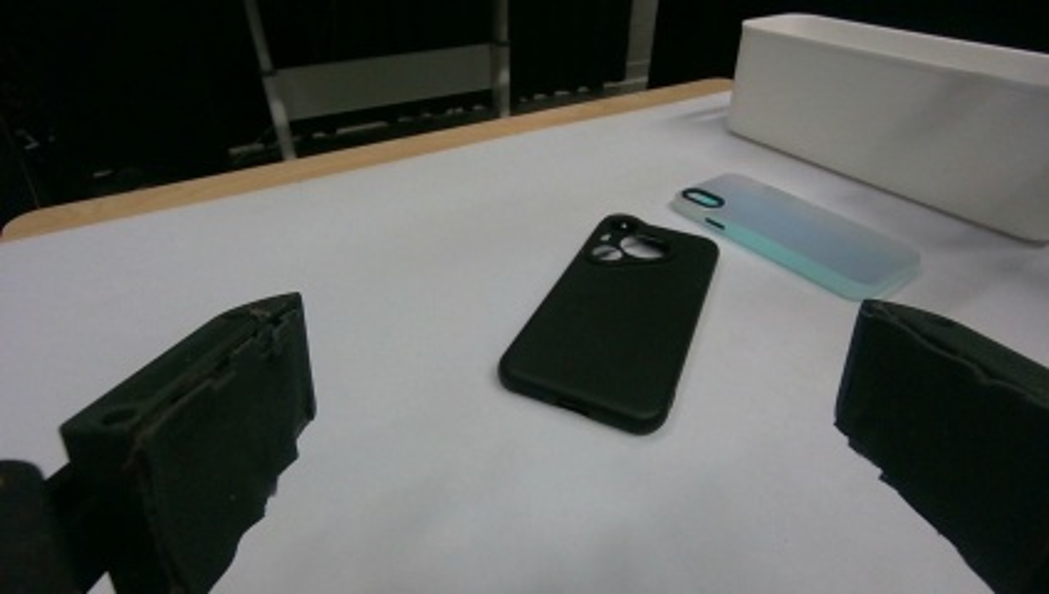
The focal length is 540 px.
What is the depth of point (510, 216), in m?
0.371
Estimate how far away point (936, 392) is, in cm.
7.3
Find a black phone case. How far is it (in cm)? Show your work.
Location: (599, 350)
Edges: (546, 295), (690, 343)
Apparent size = √((690 − 546)² + (343 − 295)²) = 152 px
Actual size ≈ 7.5 cm
Distance = focal length × actual size / apparent size = 540 × 7.5 / 152 = 26.6 cm
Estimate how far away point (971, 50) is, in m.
0.410
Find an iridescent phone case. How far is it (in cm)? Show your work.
Location: (857, 263)
Edges: (690, 187), (904, 284)
Apparent size = √((904 − 690)² + (284 − 187)²) = 235 px
Actual size ≈ 14.6 cm
Distance = focal length × actual size / apparent size = 540 × 14.6 / 235 = 33.5 cm
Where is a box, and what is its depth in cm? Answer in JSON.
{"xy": [911, 110], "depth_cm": 37.1}
